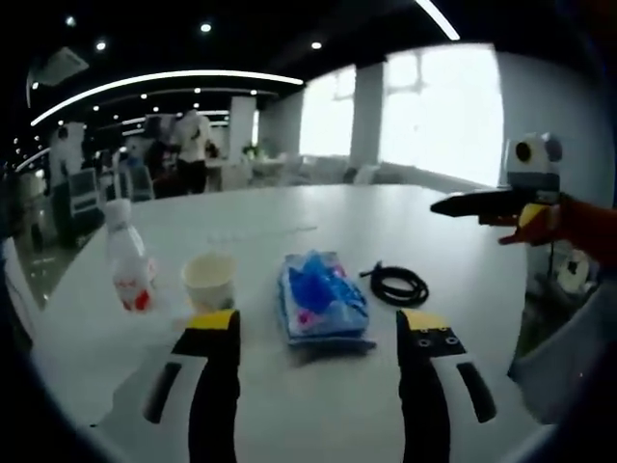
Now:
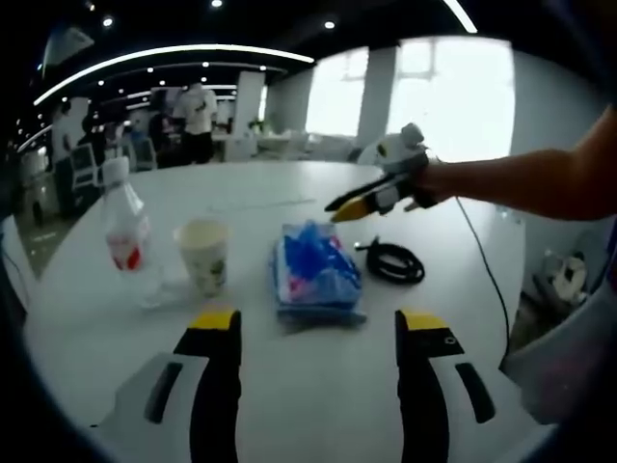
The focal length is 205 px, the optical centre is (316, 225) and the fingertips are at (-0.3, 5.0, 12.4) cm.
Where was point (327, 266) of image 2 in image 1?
[333, 296]
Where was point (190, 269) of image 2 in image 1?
[198, 307]
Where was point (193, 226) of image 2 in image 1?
[199, 263]
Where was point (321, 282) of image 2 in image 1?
[329, 313]
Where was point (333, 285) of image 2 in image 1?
[341, 316]
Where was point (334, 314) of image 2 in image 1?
[342, 343]
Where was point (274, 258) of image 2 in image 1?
[280, 291]
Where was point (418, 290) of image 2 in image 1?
[423, 308]
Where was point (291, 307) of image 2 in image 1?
[301, 339]
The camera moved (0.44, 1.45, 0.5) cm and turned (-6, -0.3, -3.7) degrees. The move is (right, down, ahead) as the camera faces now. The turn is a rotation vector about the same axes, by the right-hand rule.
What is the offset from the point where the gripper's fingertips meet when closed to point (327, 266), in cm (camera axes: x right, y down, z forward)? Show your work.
In image 1: (333, 296)
Lens distortion: too large to triangulate
Depth ≈ 21.9 cm
Right of the camera = (x - centre x) * depth / focal length = (327 - 316) * 21.9 / 205 = 1.2 cm
Down from the camera = (y - centre y) * depth / focal length = (266 - 225) * 21.9 / 205 = 4.4 cm
From the fingertips = (right, down, depth) - fingertips = (1.2, 4.4, 21.9) - (-0.3, 5.0, 12.4) = (1.5, -0.6, 9.5) cm
Would closing now pinch that exact spot? no
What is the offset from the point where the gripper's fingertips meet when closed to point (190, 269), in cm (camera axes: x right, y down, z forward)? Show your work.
In image 1: (198, 307)
Lens distortion: too large to triangulate
Depth ≈ 19.9 cm
Right of the camera ≈ -14.5 cm
Down from the camera ≈ 5.0 cm
From the fingertips = (right, down, depth) - fingertips = (-14.5, 5.0, 19.9) - (-0.3, 5.0, 12.4) = (-14.2, 0.0, 7.5) cm
Would closing now pinch that exact spot? no
